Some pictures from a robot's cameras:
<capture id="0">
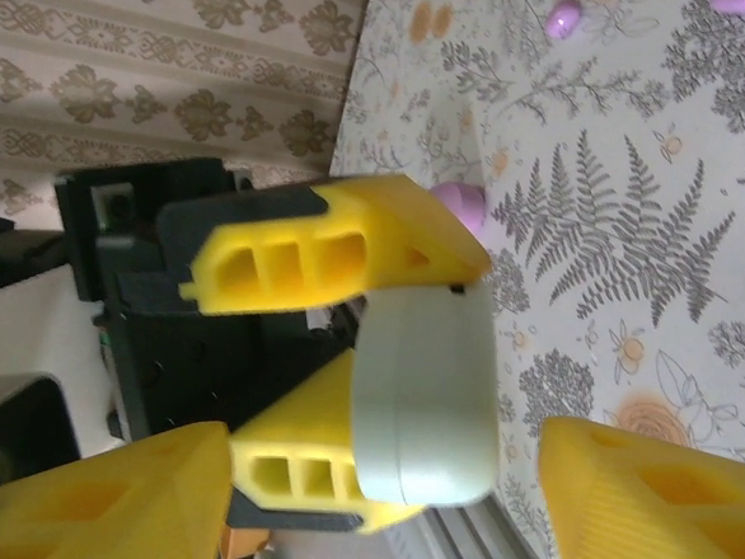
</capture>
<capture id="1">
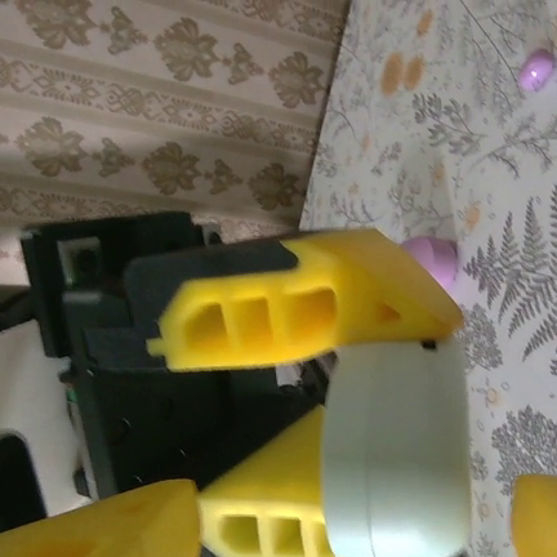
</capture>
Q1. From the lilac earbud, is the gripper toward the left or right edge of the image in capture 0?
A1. left

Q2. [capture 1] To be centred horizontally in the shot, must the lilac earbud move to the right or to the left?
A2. left

